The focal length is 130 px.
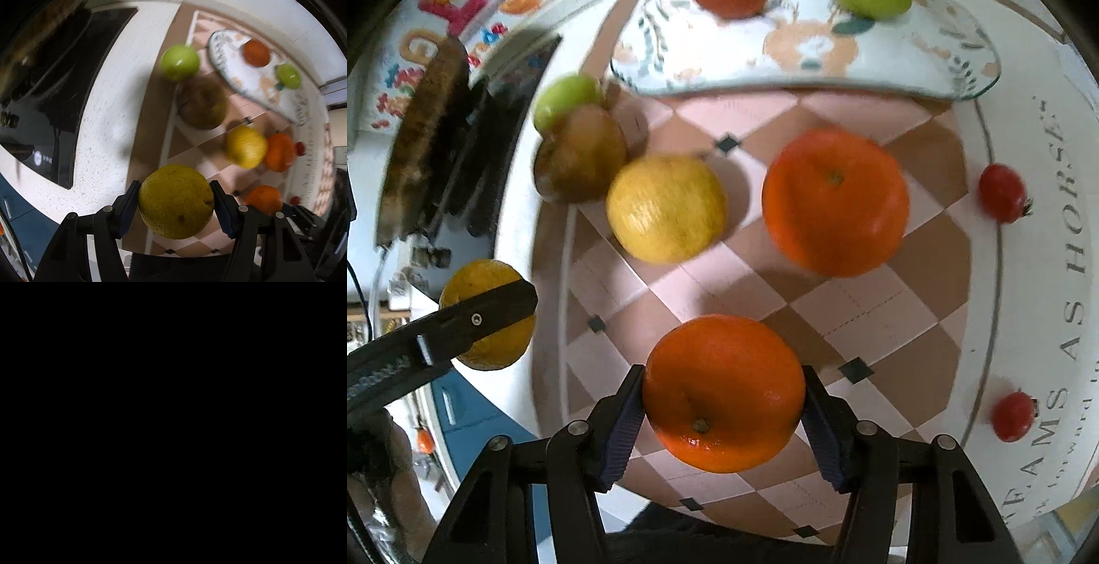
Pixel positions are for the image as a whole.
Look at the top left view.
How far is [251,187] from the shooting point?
18.7 centimetres

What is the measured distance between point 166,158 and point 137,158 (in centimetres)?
3.7

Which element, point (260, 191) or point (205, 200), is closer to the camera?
point (205, 200)

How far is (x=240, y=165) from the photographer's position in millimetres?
149

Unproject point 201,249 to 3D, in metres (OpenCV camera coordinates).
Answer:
(0.046, 0.175, 0.176)

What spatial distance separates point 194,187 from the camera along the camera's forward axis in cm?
8.2

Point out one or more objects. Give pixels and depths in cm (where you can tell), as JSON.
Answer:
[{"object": "white speckled counter", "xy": [104, 108], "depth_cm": 16.4}, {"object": "plate", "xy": [227, 65], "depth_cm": 17.7}, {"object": "yellow-green citrus fruit", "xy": [175, 204], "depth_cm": 7.5}, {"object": "black glass cooktop", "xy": [54, 97]}]

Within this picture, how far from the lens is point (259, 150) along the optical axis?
0.133 meters

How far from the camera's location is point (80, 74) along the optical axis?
15.4cm

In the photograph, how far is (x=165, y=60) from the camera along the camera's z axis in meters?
0.131

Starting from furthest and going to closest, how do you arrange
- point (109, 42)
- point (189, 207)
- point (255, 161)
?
point (109, 42)
point (255, 161)
point (189, 207)

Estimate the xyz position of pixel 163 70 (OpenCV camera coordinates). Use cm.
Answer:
(-1.3, -9.4, 14.3)

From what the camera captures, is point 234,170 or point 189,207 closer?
point 189,207

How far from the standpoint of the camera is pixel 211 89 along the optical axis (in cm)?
12.4

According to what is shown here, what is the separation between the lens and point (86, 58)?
0.155 m

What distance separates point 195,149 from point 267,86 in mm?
191

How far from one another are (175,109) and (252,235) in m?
0.163

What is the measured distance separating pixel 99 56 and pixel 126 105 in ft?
0.378
